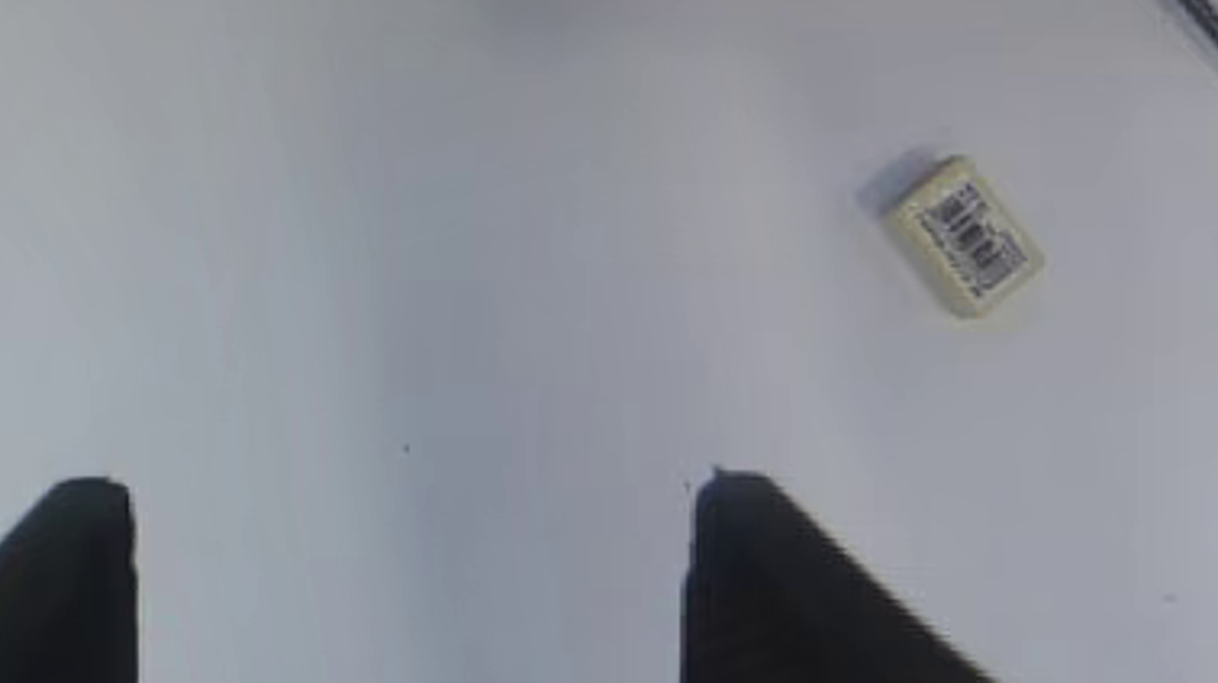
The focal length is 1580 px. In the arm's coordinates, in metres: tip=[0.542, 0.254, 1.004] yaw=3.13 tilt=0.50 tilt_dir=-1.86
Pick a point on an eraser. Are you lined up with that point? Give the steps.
Eraser: pixel (961, 240)
Going straight down, the gripper lands at: (237, 437)
Gap right in the picture ~ 0.162 m
Gap up in the picture ~ 0.046 m
Picture right, in the arm's axes = (cos(yaw), sin(yaw)) = (cos(3.13), sin(3.13)) = (-1.000, 0.012)
Picture up, in the arm's axes = (-sin(yaw), cos(yaw)) = (-0.012, -1.000)
Move = gap right * picture right + gap up * picture up = 0.162 * (-1.000, 0.012) + 0.046 * (-0.012, -1.000) = (-0.163, -0.044) m
New position = tip + move = (0.542, 0.254) + (-0.163, -0.044) = (0.379, 0.210) m
Distance to move = sqrt((-0.163)**2 + (-0.044)**2) = 0.169 m
Lined up (within 0.02 m)? 0.169 >= 0.02, so no
